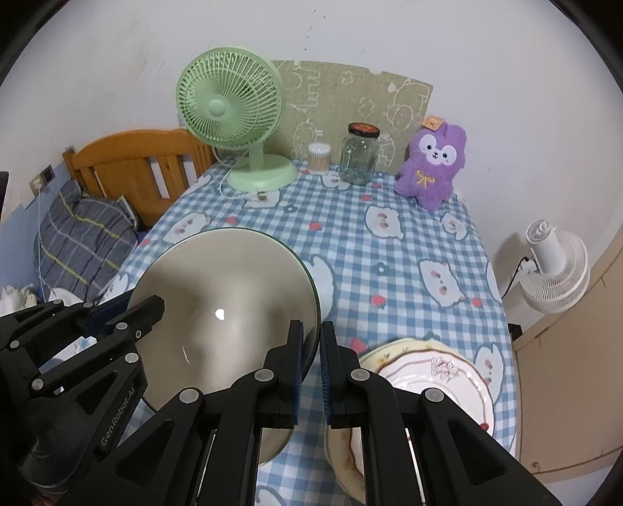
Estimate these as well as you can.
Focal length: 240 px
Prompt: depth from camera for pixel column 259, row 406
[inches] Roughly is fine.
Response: 3 in

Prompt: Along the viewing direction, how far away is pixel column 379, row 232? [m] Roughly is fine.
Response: 0.43 m

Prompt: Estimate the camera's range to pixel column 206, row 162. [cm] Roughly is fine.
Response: 61 cm

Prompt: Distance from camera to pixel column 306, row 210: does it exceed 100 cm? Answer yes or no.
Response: no

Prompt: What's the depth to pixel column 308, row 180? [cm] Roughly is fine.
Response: 54 cm

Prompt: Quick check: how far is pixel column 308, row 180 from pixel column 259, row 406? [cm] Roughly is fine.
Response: 53 cm

